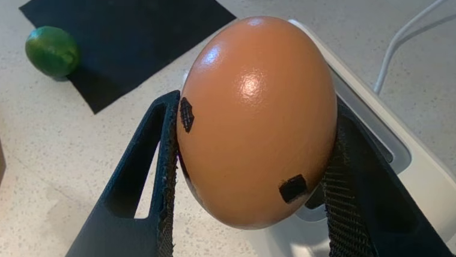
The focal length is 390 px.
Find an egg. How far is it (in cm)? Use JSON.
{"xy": [258, 100], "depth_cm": 7.9}
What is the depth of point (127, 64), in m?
0.547
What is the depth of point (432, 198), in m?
0.242
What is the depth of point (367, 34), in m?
0.536
